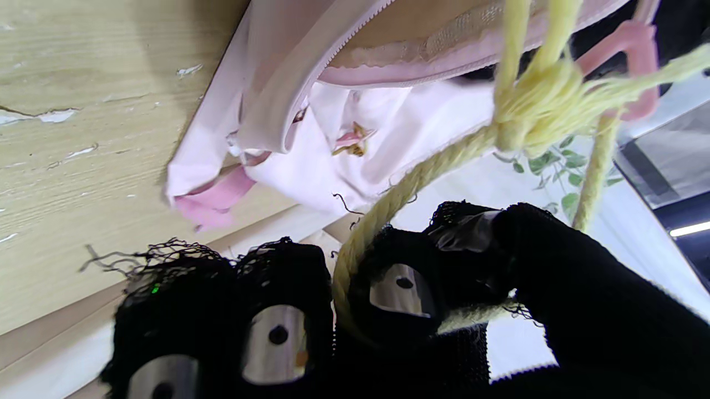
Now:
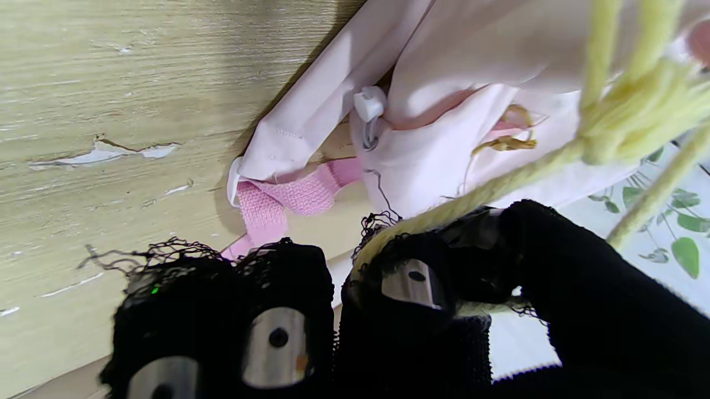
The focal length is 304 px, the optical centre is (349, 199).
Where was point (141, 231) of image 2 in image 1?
[51, 192]
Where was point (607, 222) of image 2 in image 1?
[513, 181]
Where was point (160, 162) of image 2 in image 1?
[59, 126]
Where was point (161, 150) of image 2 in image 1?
[59, 115]
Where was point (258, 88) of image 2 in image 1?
[150, 59]
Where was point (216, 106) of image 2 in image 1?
[109, 75]
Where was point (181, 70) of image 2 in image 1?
[67, 44]
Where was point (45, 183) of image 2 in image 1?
out of view
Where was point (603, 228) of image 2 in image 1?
[509, 186]
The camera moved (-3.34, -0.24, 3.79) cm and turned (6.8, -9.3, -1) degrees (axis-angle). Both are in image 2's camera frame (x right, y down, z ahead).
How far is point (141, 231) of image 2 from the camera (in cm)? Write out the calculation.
Match in image 1: (51, 192)
Lens distortion: small
With the camera's turn undone = (51, 192) rotated by (-6.8, 9.3, 1) degrees = (134, 223)
Disparity in y = 223 - 231 = -8 px, too small to triangulate
Depth by eye ≈ 19.3 cm
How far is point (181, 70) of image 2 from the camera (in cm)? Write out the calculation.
Match in image 1: (67, 44)
Lens distortion: small
With the camera's turn undone = (67, 44) rotated by (-6.8, 9.3, 1) degrees = (160, 98)
Disparity in y = 98 - 70 = 28 px
Pixels from centre = 98 - 199 = -101 px
Depth = (focal length * move down - pixels from centre * move ahead) / disparity = (304 * (-0.24) - (-101) * 3.79) / 28 = (-72.96 - (-382.79)) / 28 = 309.83 / 28 = 11.1 cm
